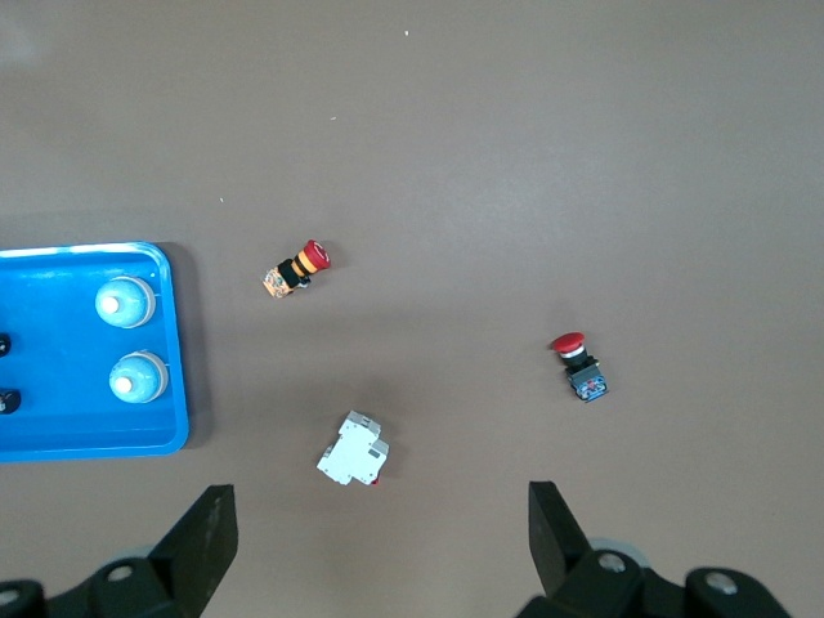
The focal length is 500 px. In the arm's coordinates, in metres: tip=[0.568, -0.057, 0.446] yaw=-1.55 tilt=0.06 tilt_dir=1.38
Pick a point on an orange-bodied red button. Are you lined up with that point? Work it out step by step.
Orange-bodied red button: pixel (296, 273)
Where the gripper would land: (425, 322)
Gap right in the image ≈ -0.147 m
Gap up in the image ≈ 0.061 m
Image right, in the arm's axes = (cos(yaw), sin(yaw)) = (cos(-1.55), sin(-1.55)) = (0.021, -1.000)
Image up, in the arm's axes = (-sin(yaw), cos(yaw)) = (1.000, 0.021)
Move = gap right × image right + gap up × image up = -0.147 × (0.021, -1.000) + 0.061 × (1.000, 0.021) = (0.058, 0.148) m
Target = tip + move = (0.568, -0.057) + (0.058, 0.148) = (0.626, 0.091) m
Length of the move = √(0.058² + 0.148²) = 0.159 m
Lined up (within 0.02 m)? 0.159 ≥ 0.02, so no
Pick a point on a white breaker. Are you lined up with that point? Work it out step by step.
White breaker: pixel (354, 451)
Where the gripper would land: (425, 322)
Gap right in the image ≈ -0.084 m
Gap up in the image ≈ -0.151 m
Image right, in the arm's axes = (cos(yaw), sin(yaw)) = (cos(-1.55), sin(-1.55)) = (0.021, -1.000)
Image up, in the arm's axes = (-sin(yaw), cos(yaw)) = (1.000, 0.021)
Move = gap right × image right + gap up × image up = -0.084 × (0.021, -1.000) + (-0.151) × (1.000, 0.021) = (-0.153, 0.081) m
Target = tip + move = (0.568, -0.057) + (-0.153, 0.081) = (0.415, 0.024) m
Length of the move = √((-0.153)² + 0.081²) = 0.173 m
Lined up (within 0.02 m)? 0.173 ≥ 0.02, so no
